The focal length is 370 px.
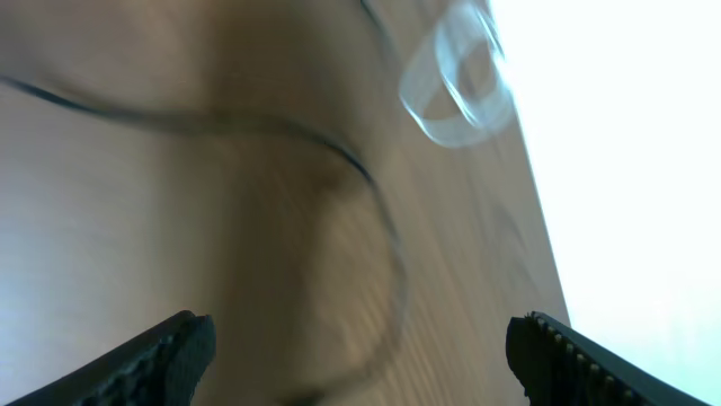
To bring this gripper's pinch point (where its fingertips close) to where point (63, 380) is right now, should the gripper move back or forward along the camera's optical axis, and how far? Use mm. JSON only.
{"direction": "back", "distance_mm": 35}

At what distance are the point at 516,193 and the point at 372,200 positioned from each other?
9.72 inches

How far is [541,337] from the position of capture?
0.087 meters

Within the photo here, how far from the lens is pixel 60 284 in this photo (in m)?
0.190

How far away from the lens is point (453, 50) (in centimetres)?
37.8

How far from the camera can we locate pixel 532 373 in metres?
0.091

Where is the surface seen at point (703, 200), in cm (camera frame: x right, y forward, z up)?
(35.8, 38.0, 0.4)

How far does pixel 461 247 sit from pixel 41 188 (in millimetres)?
359

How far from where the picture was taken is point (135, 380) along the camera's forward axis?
2.73 inches

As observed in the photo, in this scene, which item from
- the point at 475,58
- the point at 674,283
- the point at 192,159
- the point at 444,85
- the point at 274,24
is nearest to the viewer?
the point at 192,159

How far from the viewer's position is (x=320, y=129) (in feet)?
0.933

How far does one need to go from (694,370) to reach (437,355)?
0.399 m

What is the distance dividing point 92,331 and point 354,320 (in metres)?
0.187

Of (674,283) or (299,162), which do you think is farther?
(674,283)

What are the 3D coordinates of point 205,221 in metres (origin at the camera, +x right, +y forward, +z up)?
(-0.101, 0.235, -0.011)

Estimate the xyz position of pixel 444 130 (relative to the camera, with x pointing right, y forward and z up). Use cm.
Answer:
(8.4, 37.8, 7.6)

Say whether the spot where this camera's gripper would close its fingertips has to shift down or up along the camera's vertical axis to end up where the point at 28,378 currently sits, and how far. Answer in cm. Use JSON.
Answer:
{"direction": "down", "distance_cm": 5.5}

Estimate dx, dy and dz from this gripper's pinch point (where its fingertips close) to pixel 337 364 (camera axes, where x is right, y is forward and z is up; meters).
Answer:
(-0.021, 0.214, -0.103)

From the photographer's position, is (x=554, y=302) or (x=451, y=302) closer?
(x=451, y=302)

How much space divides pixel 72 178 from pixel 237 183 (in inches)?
3.46

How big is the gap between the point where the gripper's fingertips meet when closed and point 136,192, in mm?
177

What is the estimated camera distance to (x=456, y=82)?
0.384m

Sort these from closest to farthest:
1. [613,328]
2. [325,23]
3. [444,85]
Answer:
1. [325,23]
2. [444,85]
3. [613,328]

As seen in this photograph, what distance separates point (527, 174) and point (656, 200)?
0.142 metres

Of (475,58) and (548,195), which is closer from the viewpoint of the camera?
(475,58)

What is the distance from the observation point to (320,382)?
0.299 metres

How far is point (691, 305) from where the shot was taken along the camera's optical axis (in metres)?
0.453
